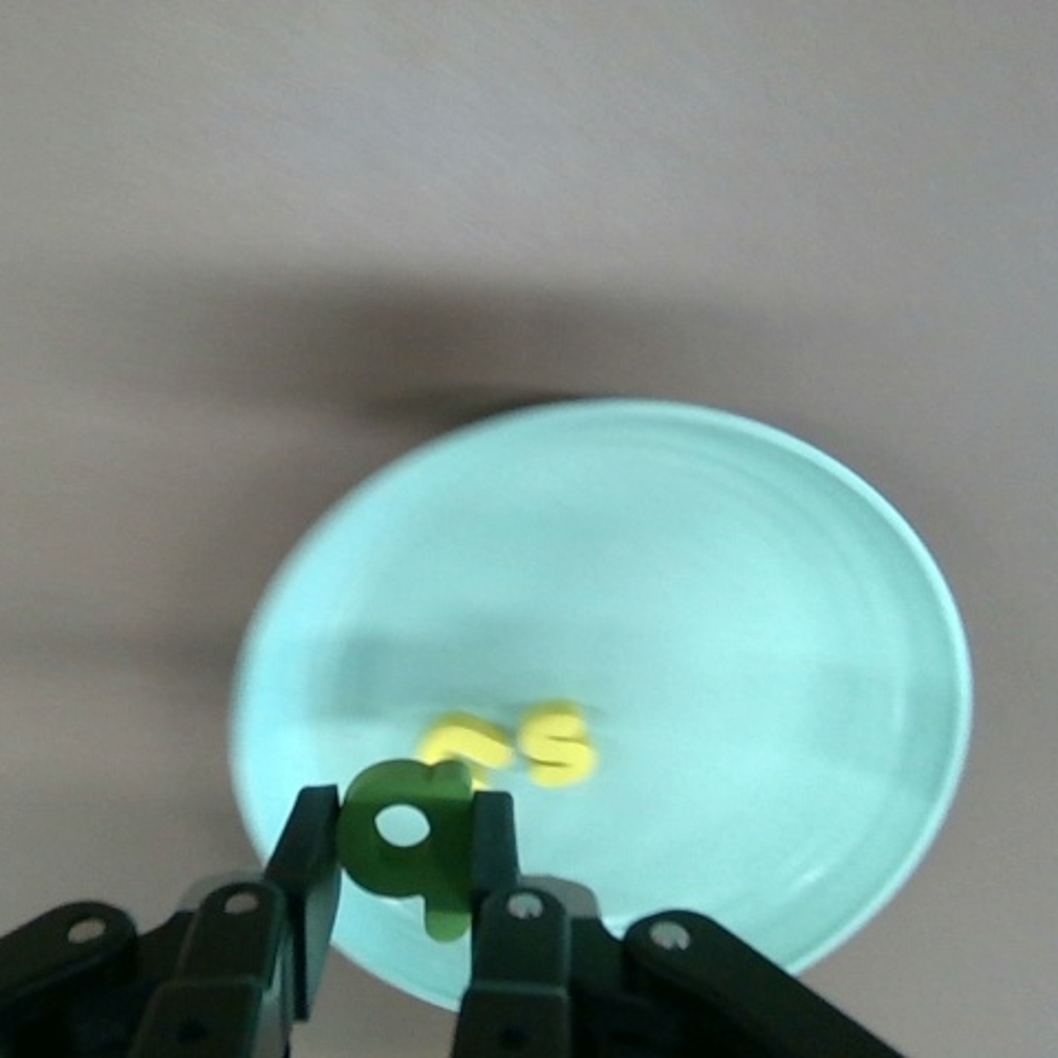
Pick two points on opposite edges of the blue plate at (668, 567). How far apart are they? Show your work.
Physical size ≈ 19.0 cm
Edge pixels: (274, 583), (967, 739)
Apparent size = √((967 − 274)² + (739 − 583)²) = 710 px
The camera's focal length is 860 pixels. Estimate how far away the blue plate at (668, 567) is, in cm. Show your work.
Depth = focal length × physical size / apparent size = 860 × 19.0 / 710 = 23.0 cm
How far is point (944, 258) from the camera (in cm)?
21.2
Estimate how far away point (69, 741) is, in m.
0.258
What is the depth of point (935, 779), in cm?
23.7
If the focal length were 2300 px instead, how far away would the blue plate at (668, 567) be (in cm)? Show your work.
Depth = focal length × physical size / apparent size = 2300 × 19.0 / 710 = 61.5 cm
